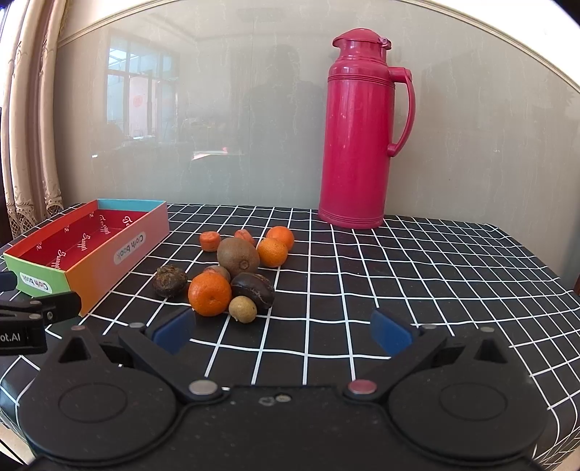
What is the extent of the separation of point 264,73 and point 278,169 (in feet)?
0.722

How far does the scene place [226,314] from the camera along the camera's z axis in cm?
26.0

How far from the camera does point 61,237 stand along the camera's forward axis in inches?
13.20

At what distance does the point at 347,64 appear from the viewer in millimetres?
383

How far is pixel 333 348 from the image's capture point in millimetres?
223

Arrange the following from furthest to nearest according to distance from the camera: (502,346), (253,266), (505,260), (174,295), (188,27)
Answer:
1. (188,27)
2. (505,260)
3. (253,266)
4. (174,295)
5. (502,346)

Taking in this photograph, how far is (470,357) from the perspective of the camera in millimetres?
61

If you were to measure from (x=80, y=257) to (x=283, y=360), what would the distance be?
1.129 ft

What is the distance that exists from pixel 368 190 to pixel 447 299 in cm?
24.7

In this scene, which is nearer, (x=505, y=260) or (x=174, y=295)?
(x=174, y=295)

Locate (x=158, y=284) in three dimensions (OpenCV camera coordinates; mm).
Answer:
(-136, 41, 270)

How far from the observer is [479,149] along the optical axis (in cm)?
50.0

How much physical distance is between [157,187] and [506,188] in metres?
0.912

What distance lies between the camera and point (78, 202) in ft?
2.141

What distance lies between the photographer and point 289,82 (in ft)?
1.632

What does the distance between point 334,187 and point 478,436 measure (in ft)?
1.560

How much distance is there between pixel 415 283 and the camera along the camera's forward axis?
320mm

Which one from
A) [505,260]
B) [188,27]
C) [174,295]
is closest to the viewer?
[174,295]

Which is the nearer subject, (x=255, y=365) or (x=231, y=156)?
(x=255, y=365)

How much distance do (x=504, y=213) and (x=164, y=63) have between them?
0.950 m

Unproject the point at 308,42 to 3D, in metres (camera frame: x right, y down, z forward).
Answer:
(0.052, -0.435, 0.454)

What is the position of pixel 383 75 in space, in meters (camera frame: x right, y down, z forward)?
(0.169, -0.293, 0.372)

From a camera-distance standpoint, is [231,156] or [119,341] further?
[231,156]
